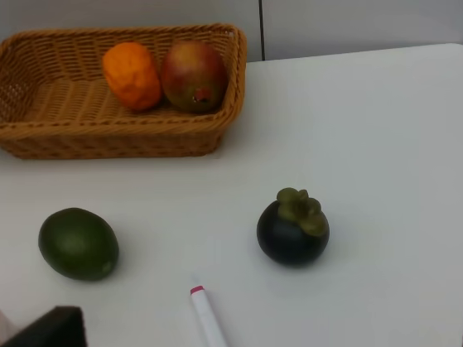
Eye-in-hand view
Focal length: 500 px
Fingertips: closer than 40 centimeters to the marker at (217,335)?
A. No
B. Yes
B

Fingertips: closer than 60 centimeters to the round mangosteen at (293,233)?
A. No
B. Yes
B

